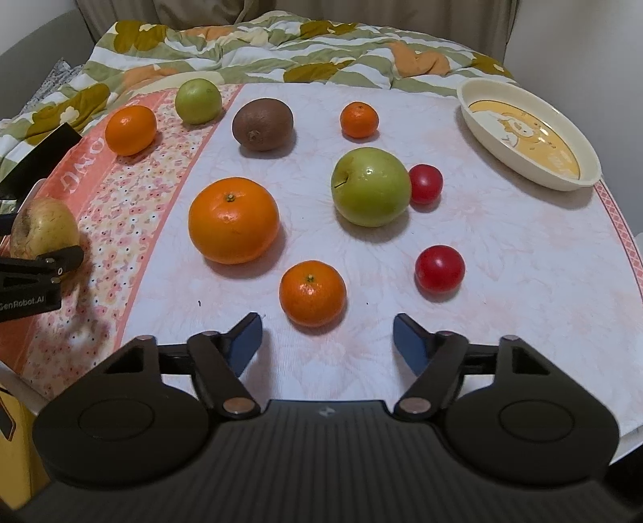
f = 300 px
Please give distance of the surface at x=176, y=257 from the surface at x=336, y=238. Reply in plain English.
Answer: It comes to 11.8 centimetres.
In the actual world, the surface at x=84, y=231 is how far from the surface at x=465, y=19? Reply in plain English.
Answer: Estimated: 162.8 centimetres.
Tell me the distance from the viewpoint to the surface at x=176, y=257. Reply in plain English.
Answer: Estimated at 19.9 centimetres.
